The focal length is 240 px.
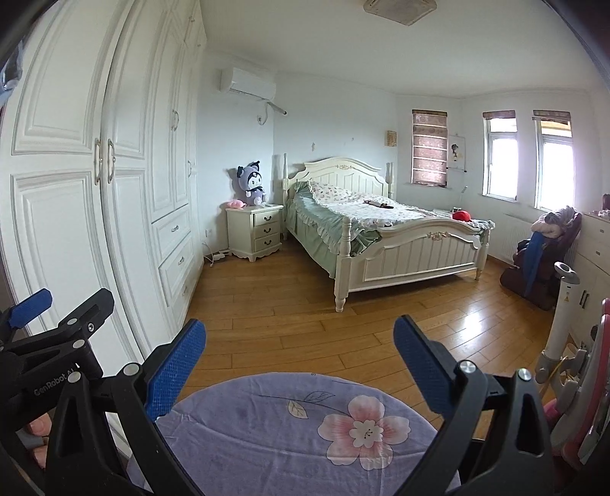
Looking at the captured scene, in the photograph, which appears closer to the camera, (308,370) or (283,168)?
(308,370)

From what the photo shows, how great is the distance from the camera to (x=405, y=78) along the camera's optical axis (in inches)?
101.15

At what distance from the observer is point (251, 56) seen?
7.197 feet

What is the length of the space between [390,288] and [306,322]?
932mm

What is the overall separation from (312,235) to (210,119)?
5.926ft

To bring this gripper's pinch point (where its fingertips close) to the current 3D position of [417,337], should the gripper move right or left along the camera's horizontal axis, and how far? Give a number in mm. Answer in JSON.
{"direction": "right", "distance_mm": 52}

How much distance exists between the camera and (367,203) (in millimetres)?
3079

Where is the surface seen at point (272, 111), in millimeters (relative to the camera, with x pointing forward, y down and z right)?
(2935, -2076, -379)

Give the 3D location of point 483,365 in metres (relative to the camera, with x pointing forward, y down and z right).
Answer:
(0.976, 0.676, 1.136)

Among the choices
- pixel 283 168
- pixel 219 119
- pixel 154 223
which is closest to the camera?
pixel 154 223

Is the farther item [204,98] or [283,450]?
[204,98]

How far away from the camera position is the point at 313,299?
1857mm

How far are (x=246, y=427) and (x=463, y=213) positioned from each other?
2570 mm

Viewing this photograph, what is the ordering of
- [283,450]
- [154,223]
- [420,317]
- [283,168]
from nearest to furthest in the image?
[283,450], [154,223], [420,317], [283,168]

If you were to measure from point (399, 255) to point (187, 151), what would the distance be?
1.91 metres

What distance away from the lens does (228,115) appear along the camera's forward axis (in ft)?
7.95

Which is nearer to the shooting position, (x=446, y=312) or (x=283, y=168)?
(x=446, y=312)

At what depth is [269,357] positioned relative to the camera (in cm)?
122.2

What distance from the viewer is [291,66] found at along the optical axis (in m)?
2.61

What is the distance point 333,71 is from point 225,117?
1832 millimetres

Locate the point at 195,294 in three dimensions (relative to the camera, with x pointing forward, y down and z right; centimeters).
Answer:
(186.7, 34.3, -88.5)

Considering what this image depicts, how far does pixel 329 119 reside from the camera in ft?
10.47

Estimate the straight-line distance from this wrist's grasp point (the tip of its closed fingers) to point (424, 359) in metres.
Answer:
0.07

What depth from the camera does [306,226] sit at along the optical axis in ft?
8.00

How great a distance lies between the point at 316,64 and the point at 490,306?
366.2cm

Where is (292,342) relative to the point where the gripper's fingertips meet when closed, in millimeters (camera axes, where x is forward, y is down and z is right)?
(1221, 495, -37)

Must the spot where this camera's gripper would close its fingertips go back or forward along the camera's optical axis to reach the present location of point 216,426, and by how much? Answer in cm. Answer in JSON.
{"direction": "forward", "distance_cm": 19.6}
